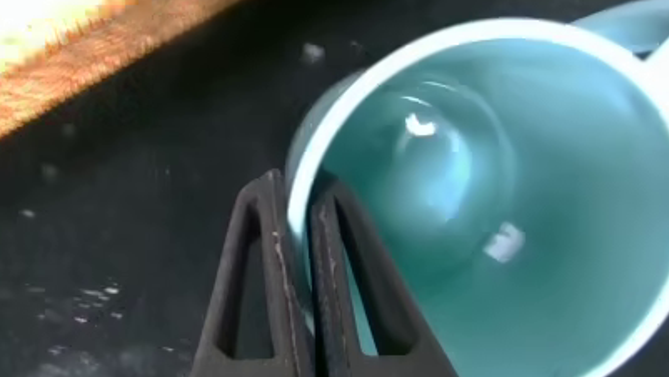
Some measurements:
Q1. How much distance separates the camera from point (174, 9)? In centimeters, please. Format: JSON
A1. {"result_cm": 15.9}

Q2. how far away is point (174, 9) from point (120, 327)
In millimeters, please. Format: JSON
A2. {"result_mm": 112}

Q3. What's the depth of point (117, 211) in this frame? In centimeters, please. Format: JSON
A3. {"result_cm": 18.3}

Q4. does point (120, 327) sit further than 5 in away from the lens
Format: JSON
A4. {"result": true}

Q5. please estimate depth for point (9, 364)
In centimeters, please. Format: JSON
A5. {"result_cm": 17.7}

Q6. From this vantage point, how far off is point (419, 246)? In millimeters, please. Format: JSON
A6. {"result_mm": 178}

